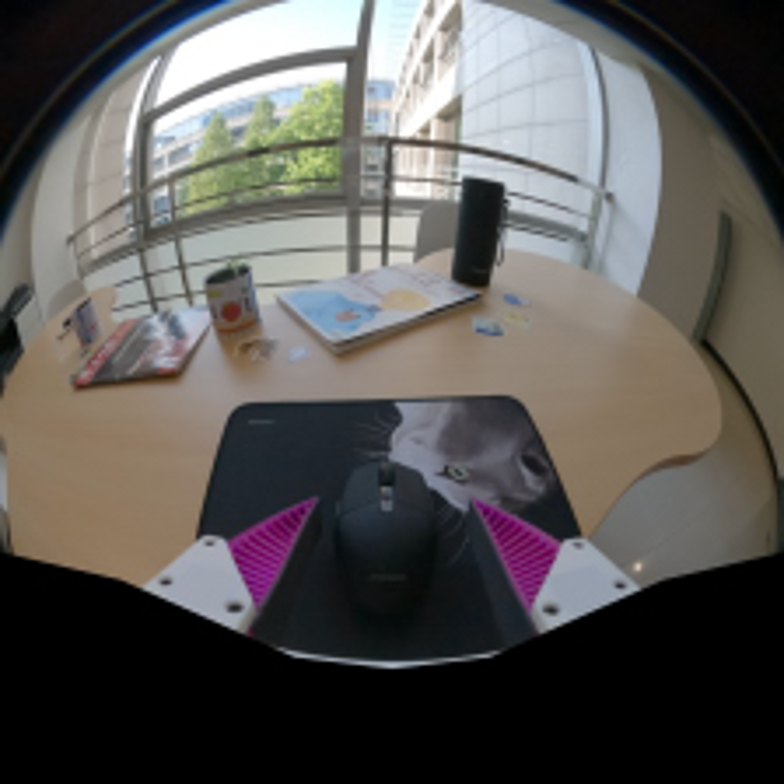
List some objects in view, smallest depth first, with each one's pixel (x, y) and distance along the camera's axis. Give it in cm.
black computer mouse: [386, 533], 16.1 cm
black mouse pad: [271, 456], 24.2 cm
white mug: [232, 302], 35.0 cm
black cylindrical speaker: [481, 204], 44.2 cm
gray chair: [439, 218], 110.2 cm

